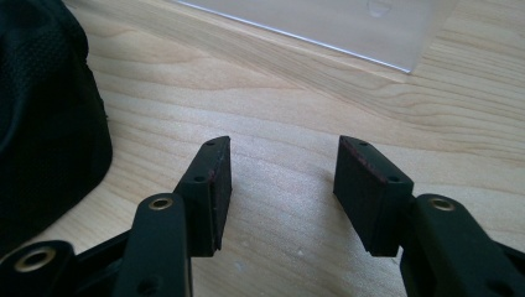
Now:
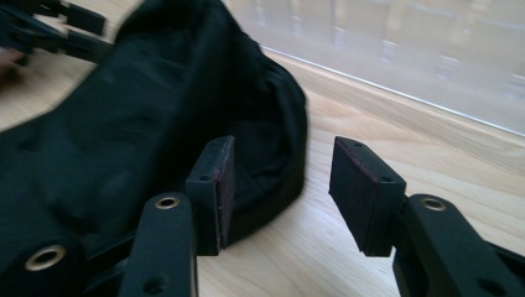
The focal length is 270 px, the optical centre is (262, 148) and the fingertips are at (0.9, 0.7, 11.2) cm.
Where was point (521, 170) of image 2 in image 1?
[392, 111]
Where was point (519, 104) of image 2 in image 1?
[386, 25]
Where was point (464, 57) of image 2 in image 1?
out of view
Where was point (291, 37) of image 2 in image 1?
out of view
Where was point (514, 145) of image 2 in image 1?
[388, 81]
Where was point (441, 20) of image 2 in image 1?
out of view
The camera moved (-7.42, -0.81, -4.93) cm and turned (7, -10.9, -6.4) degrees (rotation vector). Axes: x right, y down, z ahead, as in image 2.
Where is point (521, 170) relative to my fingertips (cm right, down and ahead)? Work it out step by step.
Match in image 1: (392, 111)
Lens distortion: small
Corrected for the turn = (392, 111) rotated by (-7, 10.9, 6.4) degrees = (463, 161)
Disparity in x = 463 - 521 = -58 px
Pixels from centre = 463 - 262 = 201 px
Depth = (focal length * move right - pixels from centre * move ahead) / disparity = (270 * (-7.42) - 201 * (-4.93)) / (-58) = (-2003.4 - (-990.93)) / (-58) = -1012.47 / (-58) = 17.5 cm
Right of the camera ~ 17.0 cm
Down from the camera ~ 1.4 cm
Offset = (right, down, depth) - fingertips = (17.0, 1.4, 17.5) - (0.9, 0.7, 11.2) = (16.1, 0.7, 6.3) cm
Is that point where the fingertips would close? no
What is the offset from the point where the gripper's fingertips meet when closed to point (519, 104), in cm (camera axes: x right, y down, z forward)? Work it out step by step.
Match in image 1: (386, 25)
Lens distortion: small
Corrected for the turn = (386, 25) rotated by (-7, 10.9, 6.4) degrees = (460, 69)
Disparity in x = 460 - 519 = -59 px
Pixels from centre = 460 - 262 = 198 px
Depth = (focal length * move right - pixels from centre * move ahead) / disparity = (270 * (-7.42) - 198 * (-4.93)) / (-59) = (-2003.4 - (-976.14)) / (-59) = -1027.26 / (-59) = 17.4 cm
Right of the camera = (x - centre x) * depth / focal length = (519 - 262) * 17.4 / 270 = 16.6 cm
Down from the camera = (y - centre y) * depth / focal length = (104 - 148) * 17.4 / 270 = -2.8 cm
Offset = (right, down, depth) - fingertips = (16.6, -2.8, 17.4) - (0.9, 0.7, 11.2) = (15.7, -3.5, 6.2) cm
Is that point where the fingertips would close? no
